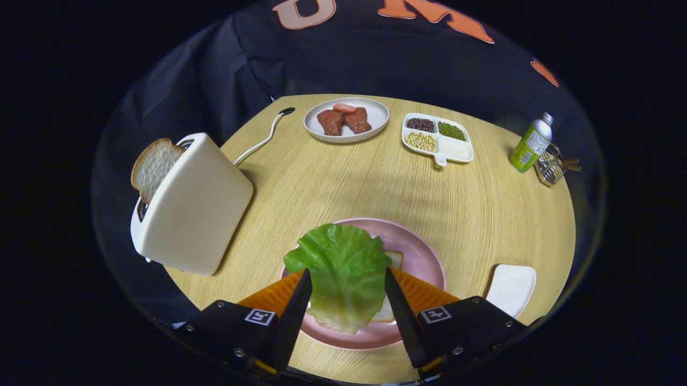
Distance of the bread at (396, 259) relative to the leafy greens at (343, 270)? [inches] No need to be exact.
I get 3 in.
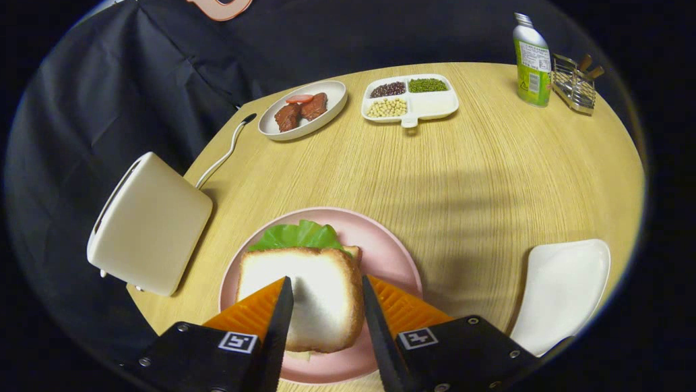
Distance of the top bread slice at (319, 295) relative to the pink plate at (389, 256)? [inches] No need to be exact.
I get 3 in.
